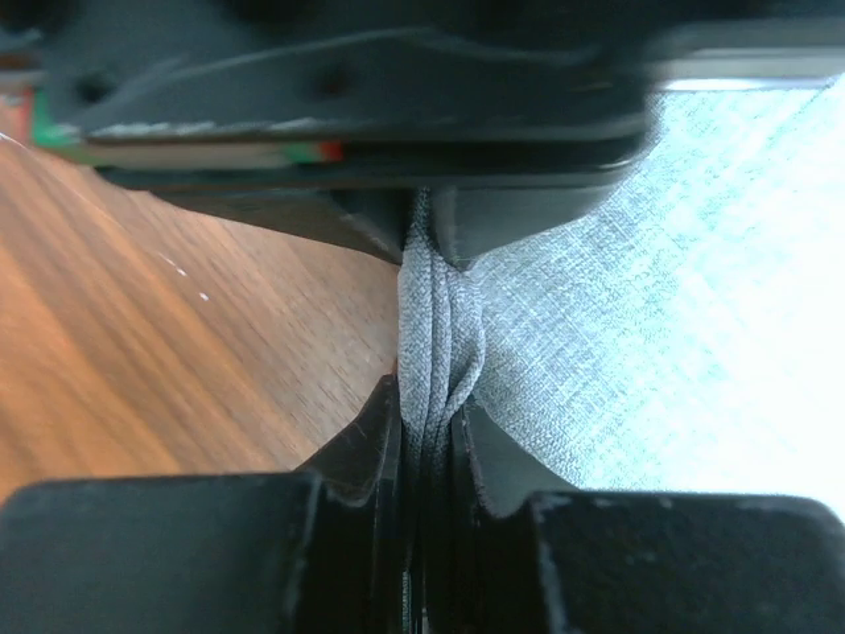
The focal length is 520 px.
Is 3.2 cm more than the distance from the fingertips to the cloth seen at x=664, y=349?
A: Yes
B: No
B

